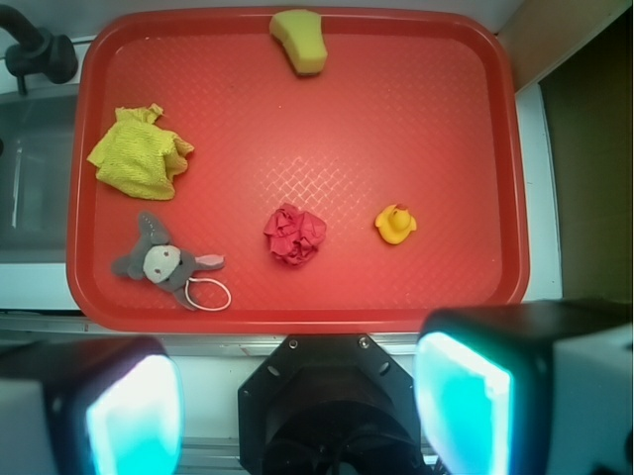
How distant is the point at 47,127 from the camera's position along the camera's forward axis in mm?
321

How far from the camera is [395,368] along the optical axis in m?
0.259

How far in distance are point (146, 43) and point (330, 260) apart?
276 mm

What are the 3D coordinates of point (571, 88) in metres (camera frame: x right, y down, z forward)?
(0.255, -0.145, 0.281)

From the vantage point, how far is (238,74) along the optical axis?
0.999 feet

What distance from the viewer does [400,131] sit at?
304mm

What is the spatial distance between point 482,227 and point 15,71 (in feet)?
1.599

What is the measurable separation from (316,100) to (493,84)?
0.177 m

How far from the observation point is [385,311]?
0.290 m

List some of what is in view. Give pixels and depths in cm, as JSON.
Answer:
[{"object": "rubber duck", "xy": [395, 224], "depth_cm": 28.6}, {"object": "red tray", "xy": [396, 119], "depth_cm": 30.5}, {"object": "yellow sponge", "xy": [299, 41], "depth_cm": 28.3}, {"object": "yellow cloth", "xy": [140, 159], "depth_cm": 25.6}, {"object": "grey plush toy", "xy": [159, 261], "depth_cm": 25.5}, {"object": "crumpled red rag", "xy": [294, 235], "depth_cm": 25.8}]

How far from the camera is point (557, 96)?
300 millimetres

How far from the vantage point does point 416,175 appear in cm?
30.1

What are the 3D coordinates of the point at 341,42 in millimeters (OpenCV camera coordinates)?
(39, -195, 309)

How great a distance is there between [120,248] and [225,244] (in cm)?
9.6

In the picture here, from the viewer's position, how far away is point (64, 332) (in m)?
0.285
